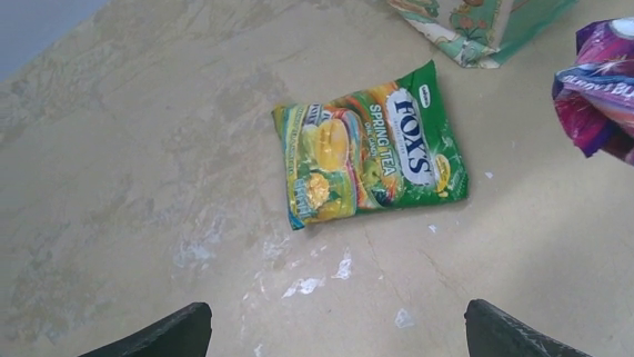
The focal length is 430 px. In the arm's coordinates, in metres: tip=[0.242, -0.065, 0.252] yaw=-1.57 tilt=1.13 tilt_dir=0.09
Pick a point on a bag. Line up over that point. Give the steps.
Bag: pixel (480, 13)
Going straight down, the gripper lands at: (399, 344)
Gap right in the image: about 0.083 m
Gap up in the image: about 0.261 m
Image right, in the arm's axes = (cos(yaw), sin(yaw)) = (cos(-1.57), sin(-1.57)) = (0.001, -1.000)
Image up, in the arm's axes = (-sin(yaw), cos(yaw)) = (1.000, 0.001)
Move = gap right * image right + gap up * image up = 0.083 * (0.001, -1.000) + 0.261 * (1.000, 0.001) = (0.261, -0.083) m
Goal = tip + move = (0.242, -0.065) + (0.261, -0.083) = (0.503, -0.148) m
Length of the move = sqrt(0.261^2 + (-0.083)^2) = 0.274 m
Lined up already (within 0.02 m)? 0.274 >= 0.02, so no
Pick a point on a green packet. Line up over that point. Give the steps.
Green packet: pixel (375, 149)
Going straight down, the gripper lands at: (399, 344)
Gap right in the image: about -0.012 m
Gap up in the image: about 0.167 m
Image right, in the arm's axes = (cos(yaw), sin(yaw)) = (cos(-1.57), sin(-1.57)) = (0.001, -1.000)
Image up, in the arm's axes = (-sin(yaw), cos(yaw)) = (1.000, 0.001)
Move = gap right * image right + gap up * image up = -0.012 * (0.001, -1.000) + 0.167 * (1.000, 0.001) = (0.167, 0.012) m
Goal = tip + move = (0.242, -0.065) + (0.167, 0.012) = (0.409, -0.053) m
Length of the move = sqrt(0.167^2 + 0.012^2) = 0.167 m
Lined up already (within 0.02 m)? 0.167 >= 0.02, so no
